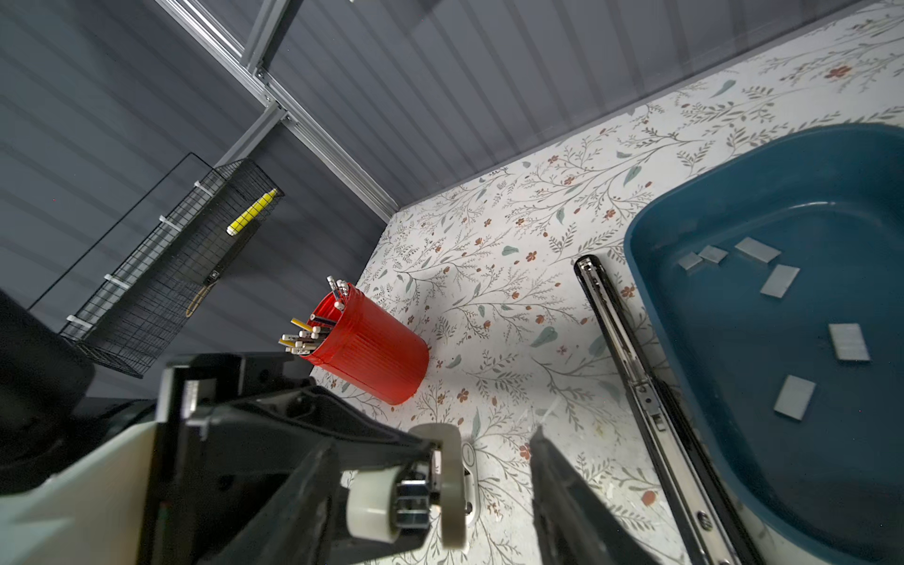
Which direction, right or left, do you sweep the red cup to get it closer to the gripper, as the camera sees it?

right

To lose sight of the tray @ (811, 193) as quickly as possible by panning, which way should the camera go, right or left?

left

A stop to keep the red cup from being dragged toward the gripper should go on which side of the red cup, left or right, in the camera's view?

right

